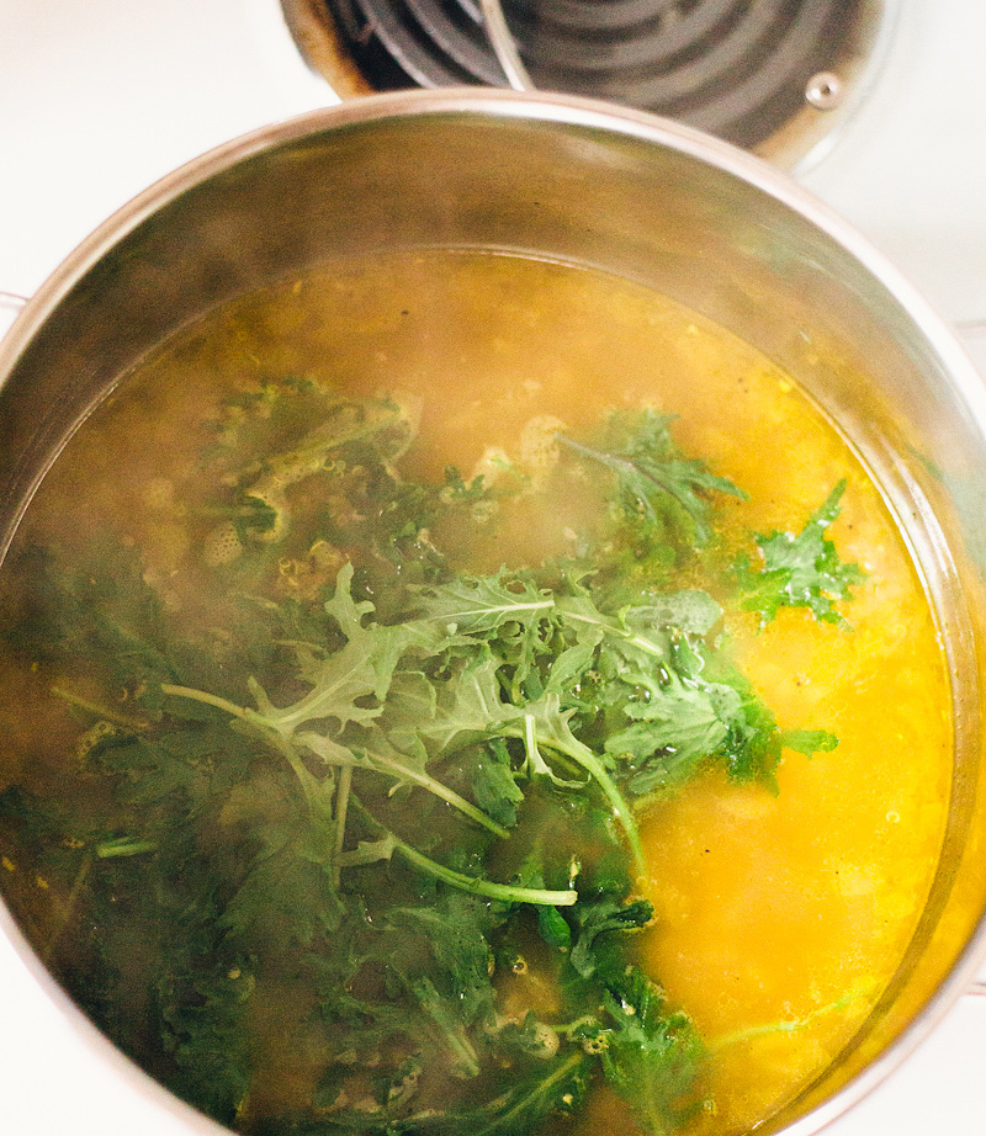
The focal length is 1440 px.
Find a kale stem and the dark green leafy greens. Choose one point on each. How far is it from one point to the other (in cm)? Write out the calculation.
Kale stem: at (460, 877), depth ~ 35.3 cm
Dark green leafy greens: at (800, 569), depth ~ 38.4 cm
Difference in the image plane ~ 11.7 cm
Depth difference = 38.4 - 35.3 = 3.1 cm
Distance = sqrt(difference in the image plane**2 + depth difference**2) = sqrt(11.7**2 + 3.1**2) = 12.1 cm
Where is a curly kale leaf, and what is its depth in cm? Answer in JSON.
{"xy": [656, 481], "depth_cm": 38.5}
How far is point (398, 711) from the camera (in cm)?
36.2
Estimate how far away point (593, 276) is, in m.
0.413
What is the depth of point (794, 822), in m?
0.381
